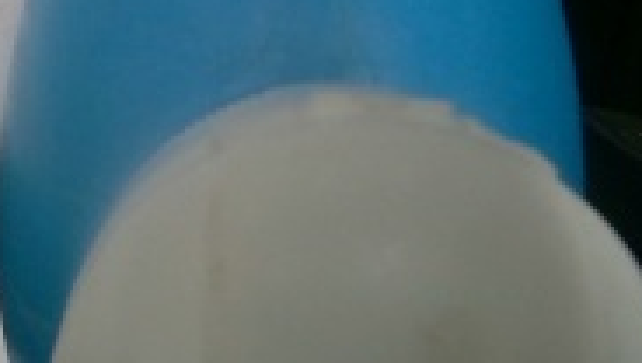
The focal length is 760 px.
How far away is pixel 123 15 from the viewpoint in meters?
0.07

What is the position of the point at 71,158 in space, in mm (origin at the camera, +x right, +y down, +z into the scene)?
(-25, -2, 73)

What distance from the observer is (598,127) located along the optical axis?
0.10m

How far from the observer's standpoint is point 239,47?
6.9 centimetres

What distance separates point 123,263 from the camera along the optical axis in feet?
0.20

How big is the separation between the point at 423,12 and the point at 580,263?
0.087ft

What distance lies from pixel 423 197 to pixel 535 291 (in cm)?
1.1

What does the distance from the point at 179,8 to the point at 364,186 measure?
0.03 metres

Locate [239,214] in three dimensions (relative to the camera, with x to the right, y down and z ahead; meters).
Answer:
(-0.006, 0.002, 0.058)

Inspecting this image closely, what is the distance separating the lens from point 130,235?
6.0cm

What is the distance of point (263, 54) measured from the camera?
0.227ft

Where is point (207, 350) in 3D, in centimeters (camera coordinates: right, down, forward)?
(-0.9, 1.2, 5.7)

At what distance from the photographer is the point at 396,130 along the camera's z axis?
62 mm

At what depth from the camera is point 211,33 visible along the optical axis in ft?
0.23

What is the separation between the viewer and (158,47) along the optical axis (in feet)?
0.23

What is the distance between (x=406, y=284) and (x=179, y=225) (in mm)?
18
